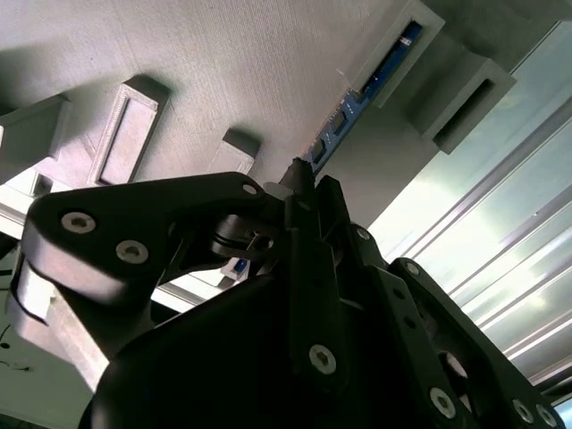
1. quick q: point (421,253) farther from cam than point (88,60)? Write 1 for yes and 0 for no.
1
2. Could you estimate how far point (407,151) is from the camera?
16.8 cm
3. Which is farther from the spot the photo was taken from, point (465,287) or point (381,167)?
point (465,287)
